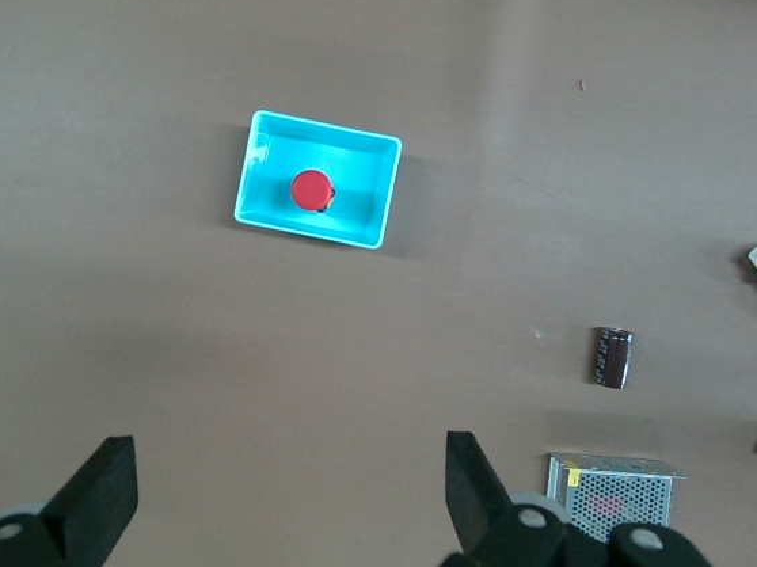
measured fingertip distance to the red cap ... 352 mm
